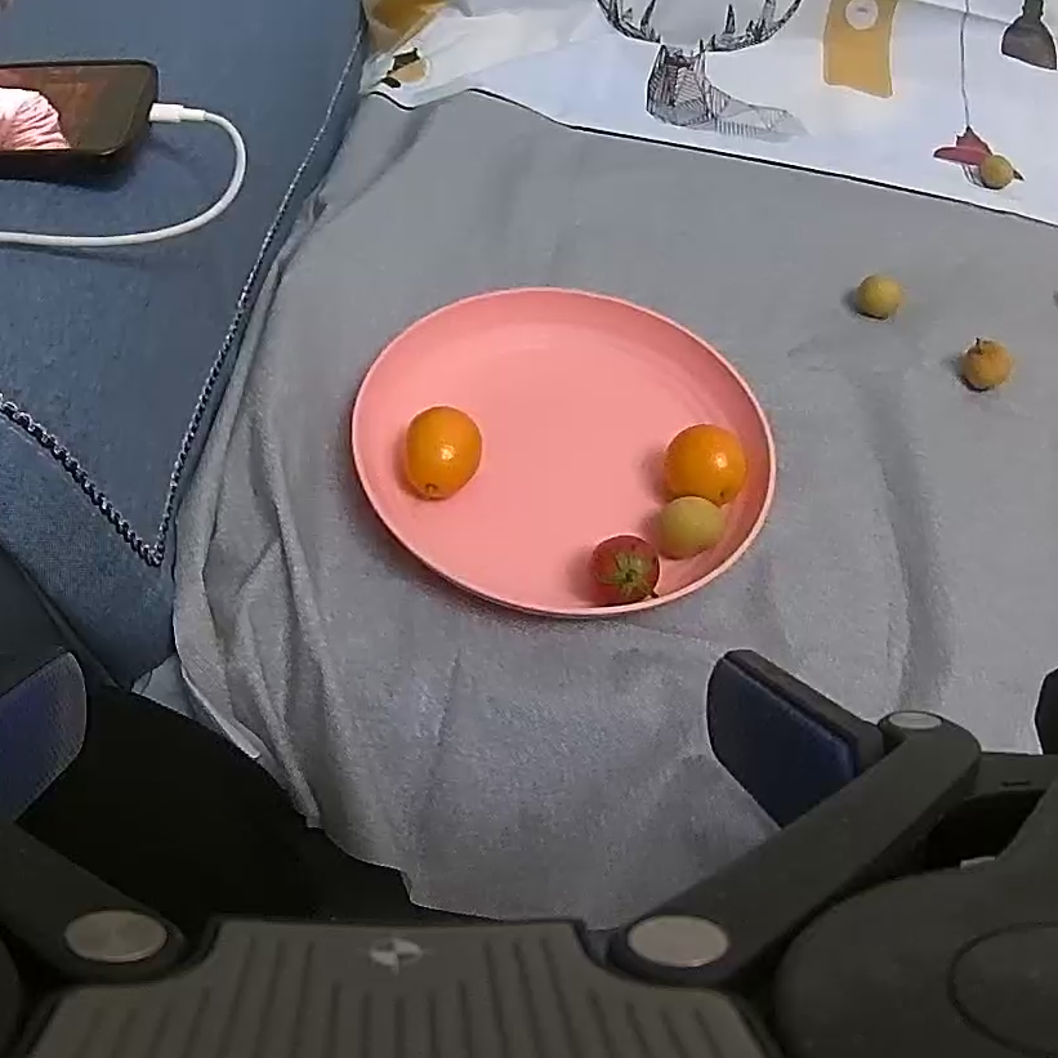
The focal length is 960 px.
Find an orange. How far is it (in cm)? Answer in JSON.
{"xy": [445, 449], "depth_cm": 43.0}
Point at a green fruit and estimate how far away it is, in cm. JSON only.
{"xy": [688, 525], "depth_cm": 40.9}
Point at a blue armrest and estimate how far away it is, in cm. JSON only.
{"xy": [65, 285], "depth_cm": 34.1}
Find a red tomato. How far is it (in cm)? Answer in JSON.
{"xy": [625, 571], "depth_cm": 38.7}
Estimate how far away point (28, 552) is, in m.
0.302
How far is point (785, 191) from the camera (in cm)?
61.9
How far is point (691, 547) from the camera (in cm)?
40.9
